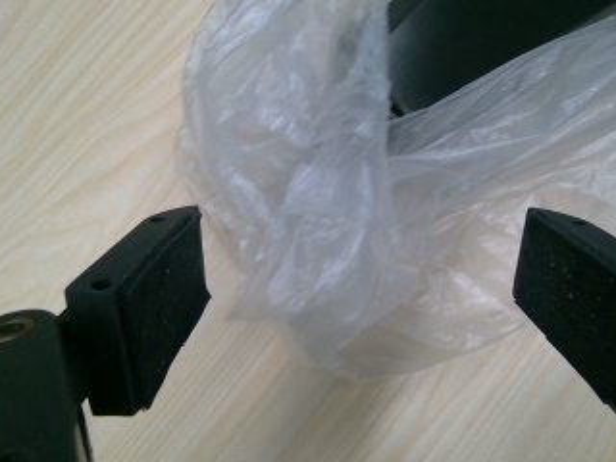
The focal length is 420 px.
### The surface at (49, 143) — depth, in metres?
It's roughly 0.210 m from the lens.

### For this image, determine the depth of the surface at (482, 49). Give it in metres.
Somewhere near 0.202 m.

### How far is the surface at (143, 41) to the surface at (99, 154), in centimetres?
roughly 6.6 cm

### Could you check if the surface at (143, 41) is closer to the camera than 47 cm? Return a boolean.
true

